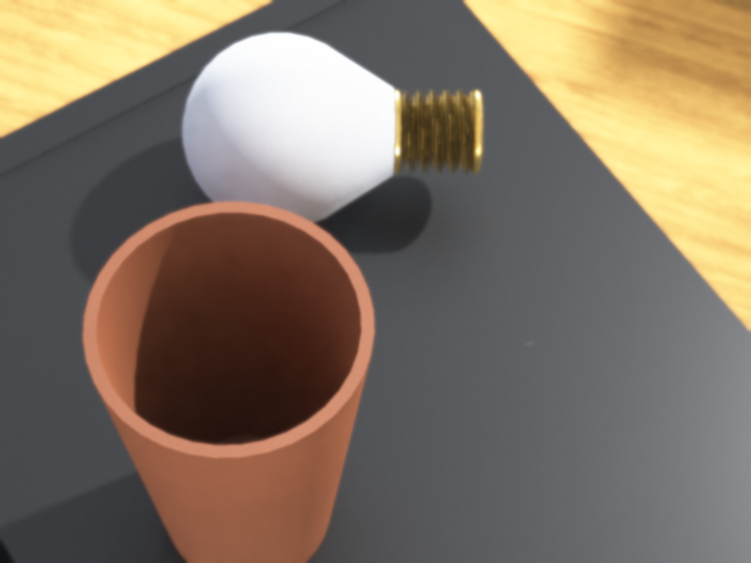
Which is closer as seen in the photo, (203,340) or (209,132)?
(203,340)

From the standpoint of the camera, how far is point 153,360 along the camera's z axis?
0.447m

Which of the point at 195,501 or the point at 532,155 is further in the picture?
the point at 532,155

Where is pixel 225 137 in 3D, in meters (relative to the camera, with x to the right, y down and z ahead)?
(-0.043, -0.041, 0.499)

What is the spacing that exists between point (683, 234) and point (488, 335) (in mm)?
1518

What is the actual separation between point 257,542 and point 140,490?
0.205 feet

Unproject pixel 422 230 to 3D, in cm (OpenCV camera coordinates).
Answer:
(1.5, -1.6, 54.2)

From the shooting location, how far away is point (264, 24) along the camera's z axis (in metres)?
0.580

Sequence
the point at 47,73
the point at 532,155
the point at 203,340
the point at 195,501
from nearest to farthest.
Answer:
1. the point at 195,501
2. the point at 203,340
3. the point at 532,155
4. the point at 47,73

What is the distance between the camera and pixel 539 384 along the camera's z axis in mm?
517

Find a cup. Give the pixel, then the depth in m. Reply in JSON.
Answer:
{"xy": [233, 371], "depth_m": 0.473}

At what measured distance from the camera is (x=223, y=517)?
426mm

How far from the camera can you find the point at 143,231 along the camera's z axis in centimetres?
41.3

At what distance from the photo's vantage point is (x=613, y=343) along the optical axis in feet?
1.720

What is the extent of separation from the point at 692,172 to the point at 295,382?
1.634 m

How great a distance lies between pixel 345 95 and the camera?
0.505 meters

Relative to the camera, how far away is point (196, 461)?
38.9 centimetres
